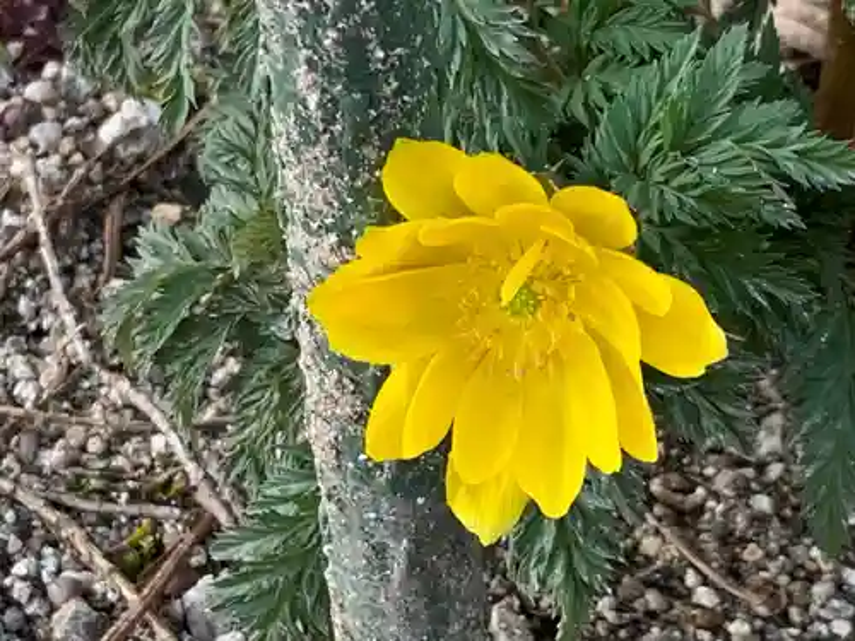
Q: I want to know how far the surface at (423, 488) is from the camera. A rough figure will do.
A: Maybe 27 cm.
Q: The fallen branch at (112, 376) and the yellow flower at (510, 332): which of them is farther from the lens?
A: My answer is the fallen branch.
Q: How far off is the yellow petal at (390, 311) from whoever took this picture? A rough figure will do.
A: That's 25 cm.
Q: The surface at (365, 499) is how far from the camera? A rough figure will do.
A: It's about 27 cm away.
